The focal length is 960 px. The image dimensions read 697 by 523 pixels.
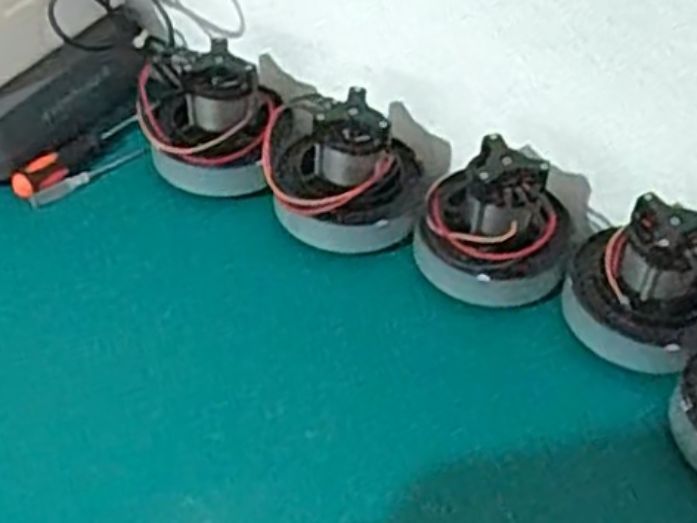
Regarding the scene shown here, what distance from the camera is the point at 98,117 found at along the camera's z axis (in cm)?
87.2

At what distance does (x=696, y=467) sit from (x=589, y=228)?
0.753 ft

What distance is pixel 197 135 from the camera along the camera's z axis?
0.837 meters

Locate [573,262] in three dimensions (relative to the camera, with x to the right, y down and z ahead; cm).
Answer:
(18.5, 0.1, 77.9)

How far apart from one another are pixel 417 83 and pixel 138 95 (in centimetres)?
25.7

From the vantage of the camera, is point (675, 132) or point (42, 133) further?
point (42, 133)

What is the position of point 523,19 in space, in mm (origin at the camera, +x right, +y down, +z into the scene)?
(136, -188, 743)

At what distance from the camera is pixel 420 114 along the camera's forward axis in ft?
2.792

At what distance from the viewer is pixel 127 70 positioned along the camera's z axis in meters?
0.882

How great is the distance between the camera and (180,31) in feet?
2.974

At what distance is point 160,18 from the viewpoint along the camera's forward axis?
2.918ft

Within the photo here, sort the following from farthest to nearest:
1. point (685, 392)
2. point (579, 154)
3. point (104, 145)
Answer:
1. point (104, 145)
2. point (579, 154)
3. point (685, 392)

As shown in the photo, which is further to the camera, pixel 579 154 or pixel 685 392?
pixel 579 154

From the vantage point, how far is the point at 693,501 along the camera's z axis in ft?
2.092

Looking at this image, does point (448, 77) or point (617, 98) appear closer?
point (617, 98)

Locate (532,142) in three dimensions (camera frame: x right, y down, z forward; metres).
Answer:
(0.154, -0.099, 0.796)

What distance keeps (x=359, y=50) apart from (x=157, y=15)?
7.60 inches

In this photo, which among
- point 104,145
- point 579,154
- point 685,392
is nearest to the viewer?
point 685,392

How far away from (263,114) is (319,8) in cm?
10.4

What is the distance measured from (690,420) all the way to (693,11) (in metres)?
0.289

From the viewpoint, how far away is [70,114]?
860 mm

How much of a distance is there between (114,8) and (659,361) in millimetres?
555

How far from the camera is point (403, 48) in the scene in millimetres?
814
